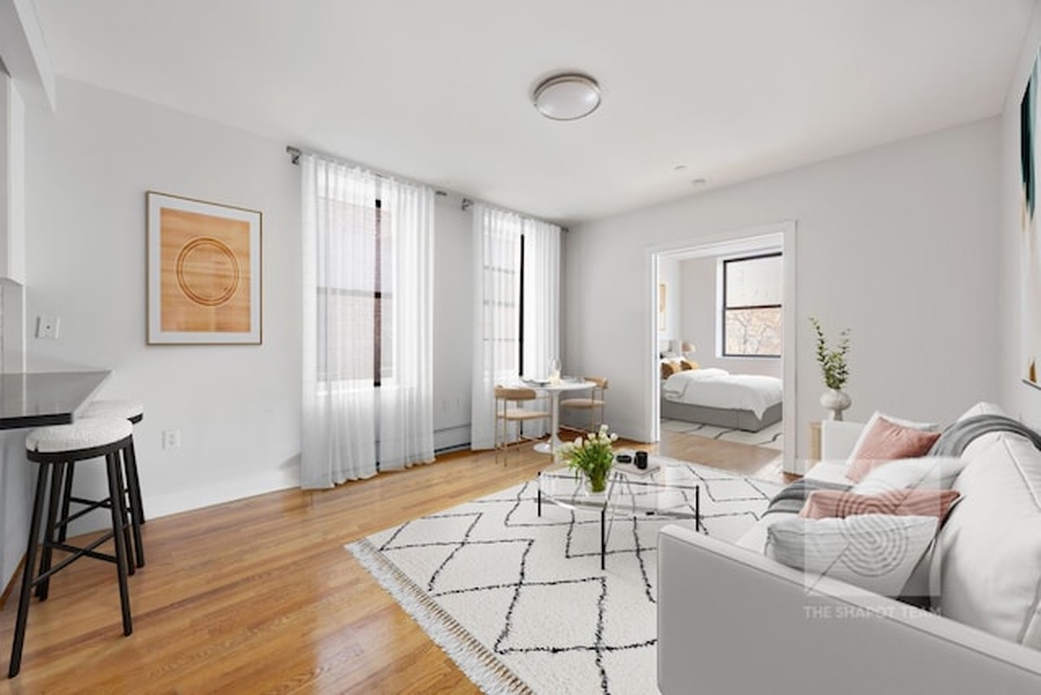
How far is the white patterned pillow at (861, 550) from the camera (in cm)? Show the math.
Edges: (764, 546), (929, 551)
Real size ≈ 36.8 cm
Apparent size = sqrt((929 - 764)^2 + (551 - 546)^2) = 165 px
Focal length ≈ 440 px
Depth = focal length * real size / apparent size = 440 * 36.8 / 165 = 98.1 cm
